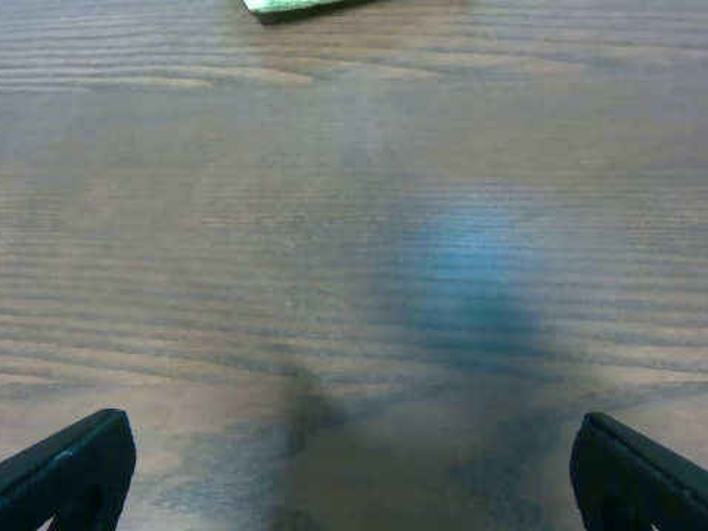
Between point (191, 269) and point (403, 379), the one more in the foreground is point (403, 379).
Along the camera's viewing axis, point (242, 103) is 27.6 cm out.
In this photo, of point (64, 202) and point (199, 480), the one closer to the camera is point (199, 480).
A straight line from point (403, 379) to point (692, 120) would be 20.6 cm long.
